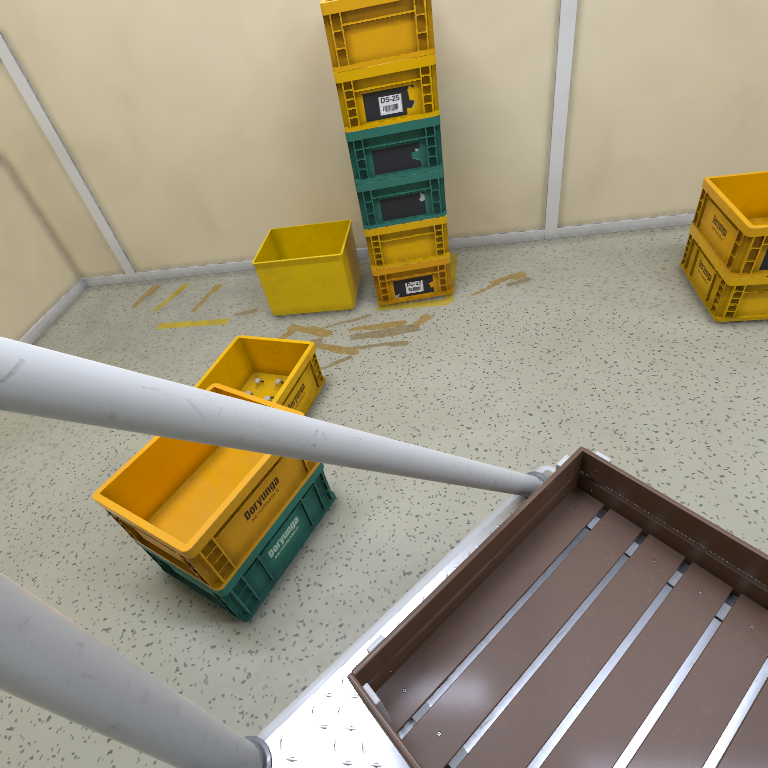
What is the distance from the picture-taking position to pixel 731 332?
1.496 meters

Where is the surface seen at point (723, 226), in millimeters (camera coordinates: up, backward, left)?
(476, -1477, -1027)

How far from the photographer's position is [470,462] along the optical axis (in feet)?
2.265

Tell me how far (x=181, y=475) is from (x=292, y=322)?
89.0 centimetres

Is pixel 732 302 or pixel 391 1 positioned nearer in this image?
pixel 391 1

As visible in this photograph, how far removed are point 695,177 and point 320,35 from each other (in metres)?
1.476

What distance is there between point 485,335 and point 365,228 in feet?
1.807

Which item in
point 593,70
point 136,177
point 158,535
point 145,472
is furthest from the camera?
point 136,177

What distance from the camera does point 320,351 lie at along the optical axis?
68.79 inches

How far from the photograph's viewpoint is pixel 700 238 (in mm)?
1605

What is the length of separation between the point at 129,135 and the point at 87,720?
6.943ft

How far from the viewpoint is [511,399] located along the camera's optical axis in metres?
1.434

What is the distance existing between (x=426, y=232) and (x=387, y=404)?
0.642 m

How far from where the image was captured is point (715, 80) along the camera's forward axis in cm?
165.3

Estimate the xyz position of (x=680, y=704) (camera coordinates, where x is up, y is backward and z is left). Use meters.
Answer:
(-0.422, -0.643, -0.390)

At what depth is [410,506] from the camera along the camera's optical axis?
1.223 m

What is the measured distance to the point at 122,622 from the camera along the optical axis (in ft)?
3.666

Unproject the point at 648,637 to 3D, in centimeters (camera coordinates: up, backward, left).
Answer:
(-36.6, -70.5, -38.2)

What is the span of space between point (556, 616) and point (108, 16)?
220.5cm

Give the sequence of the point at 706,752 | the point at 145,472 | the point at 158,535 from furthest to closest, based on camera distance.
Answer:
the point at 145,472
the point at 158,535
the point at 706,752

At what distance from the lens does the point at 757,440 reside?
3.960 ft

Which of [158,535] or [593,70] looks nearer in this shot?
[158,535]
